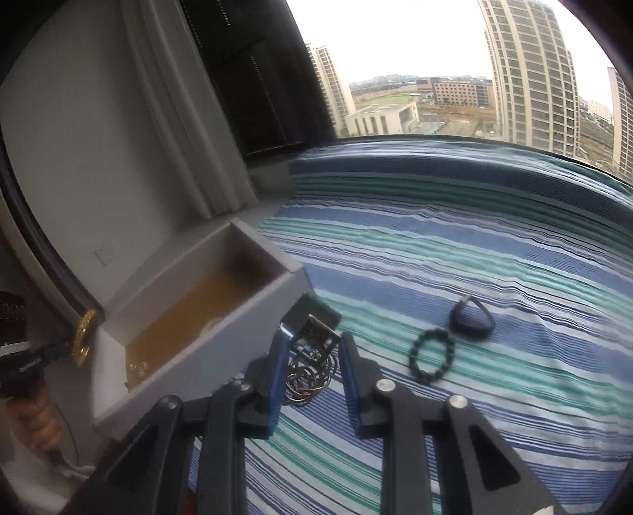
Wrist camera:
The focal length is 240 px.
(1) So how far away from us is the surface at (127, 275) in this picture? Answer in a sentence.
Solution: The surface at (127, 275) sits about 82.6 cm away.
(2) The surface at (228, 334) vs the surface at (454, 250): is the first one nearer the camera?
Solution: yes
(3) I want to know how far the surface at (248, 460) is from the camera. Tell me briefly.
Solution: Maybe 25.0 cm.
